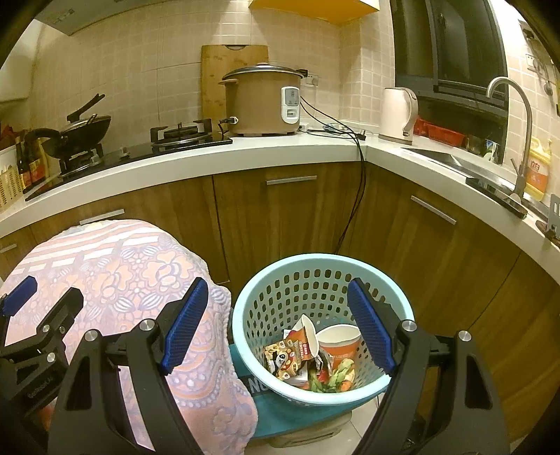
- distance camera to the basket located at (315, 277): 40.9 cm
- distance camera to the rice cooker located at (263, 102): 57.2 cm
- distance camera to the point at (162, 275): 27.3 cm
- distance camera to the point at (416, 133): 87.2 cm
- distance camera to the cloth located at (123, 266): 27.0 cm
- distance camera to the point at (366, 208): 65.6 cm
